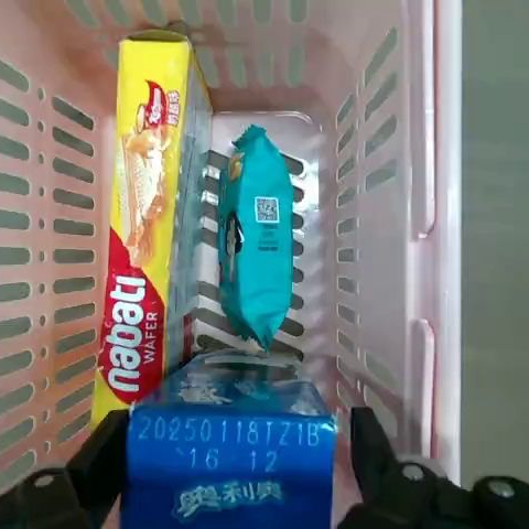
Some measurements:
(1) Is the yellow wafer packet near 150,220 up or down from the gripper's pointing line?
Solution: In the gripper's own frame, pointing straight at the yellow wafer packet near 150,220 requires the gripper to move up.
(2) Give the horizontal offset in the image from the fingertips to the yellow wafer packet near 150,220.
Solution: Looks like 4.5 cm to the left.
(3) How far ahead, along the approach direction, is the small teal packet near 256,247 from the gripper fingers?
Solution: Around 9.3 cm forward.
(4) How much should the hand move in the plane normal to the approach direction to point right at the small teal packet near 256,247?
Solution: The move is 0.1 cm to the right and 5.5 cm up.
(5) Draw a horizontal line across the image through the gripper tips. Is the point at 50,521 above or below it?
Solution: The point at 50,521 appears below the gripper tips in the image.
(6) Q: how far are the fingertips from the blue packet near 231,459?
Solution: About 3.9 cm straight-line.
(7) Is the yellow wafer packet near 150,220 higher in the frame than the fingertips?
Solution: Yes.
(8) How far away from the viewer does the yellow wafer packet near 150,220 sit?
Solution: 19.5 cm.
